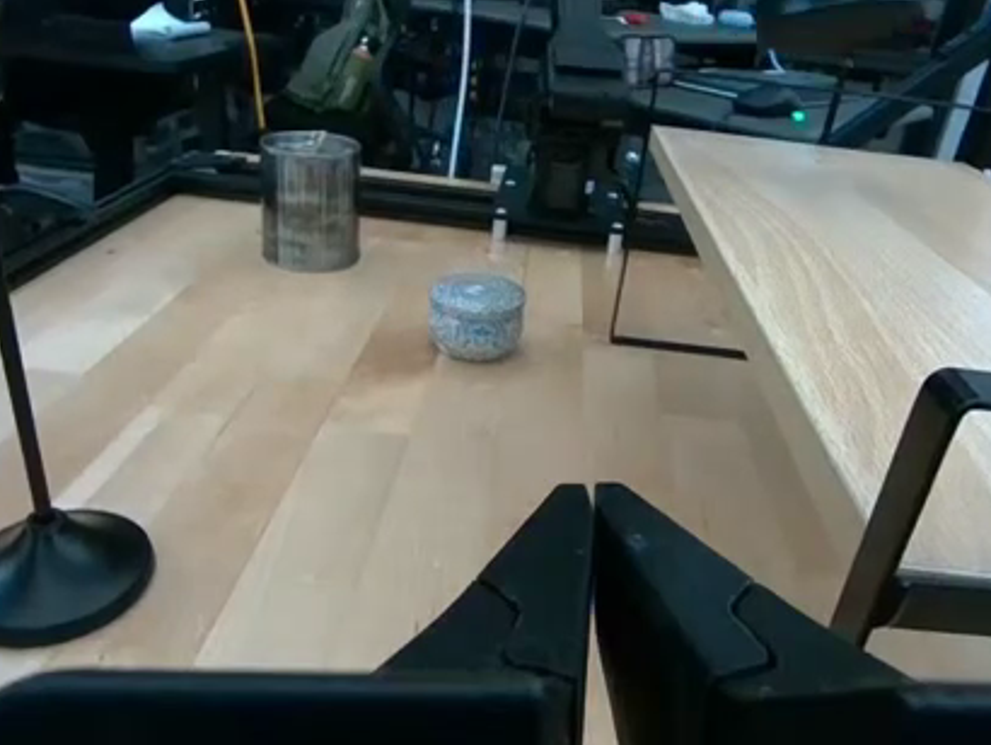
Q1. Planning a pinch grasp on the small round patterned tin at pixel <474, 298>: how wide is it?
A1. I'd estimate 5.8 centimetres.

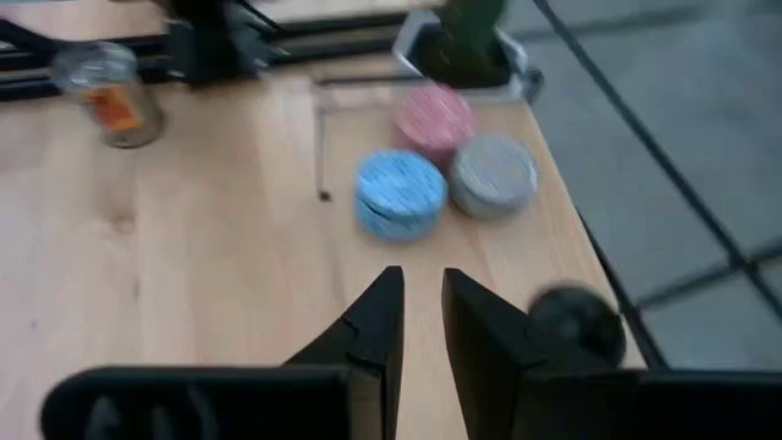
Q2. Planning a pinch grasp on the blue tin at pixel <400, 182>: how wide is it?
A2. I'd estimate 6.0 centimetres.

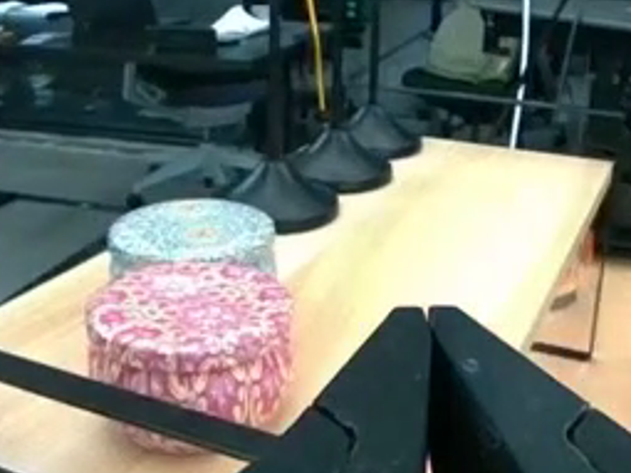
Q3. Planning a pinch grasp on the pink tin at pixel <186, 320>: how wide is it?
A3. I'd estimate 6.3 centimetres.

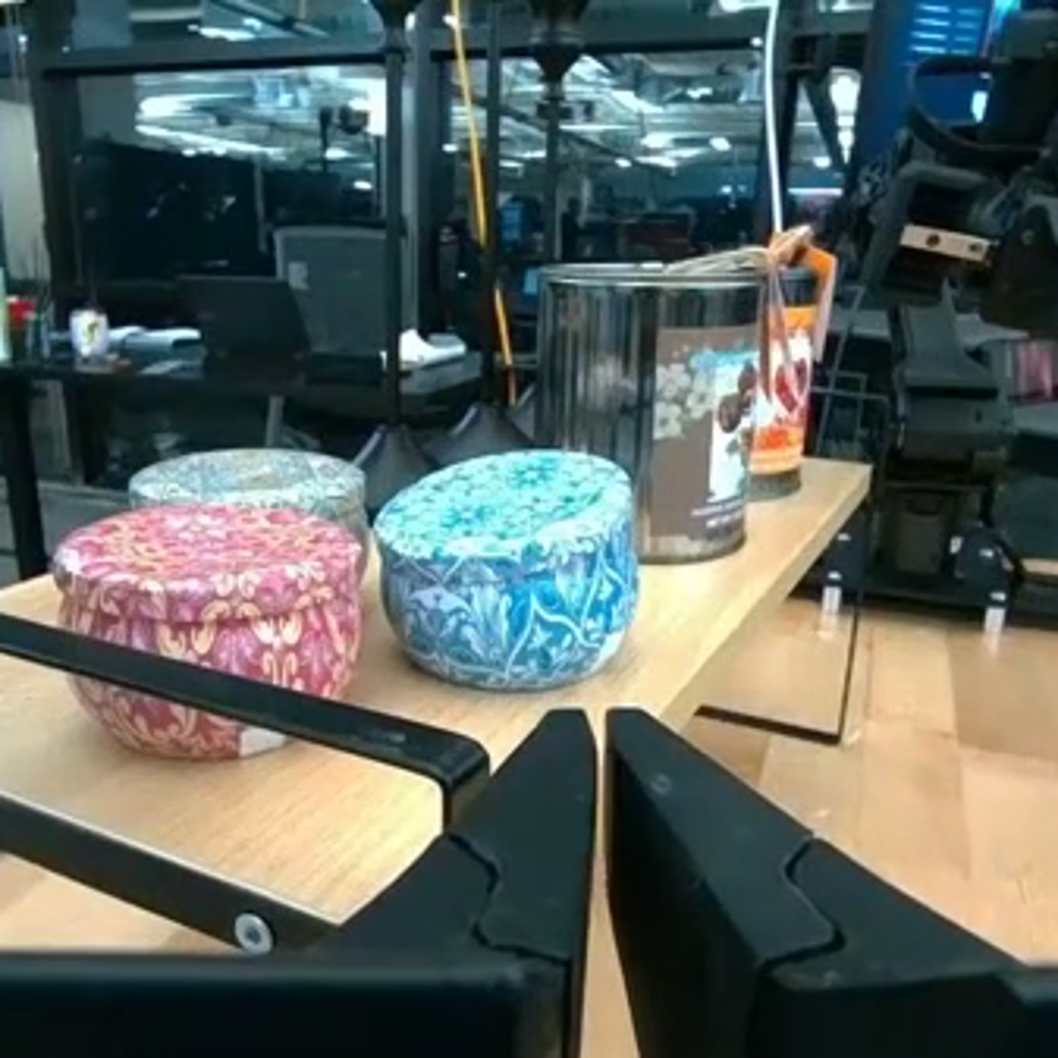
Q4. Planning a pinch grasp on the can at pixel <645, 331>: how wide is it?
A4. I'd estimate 7.0 centimetres.

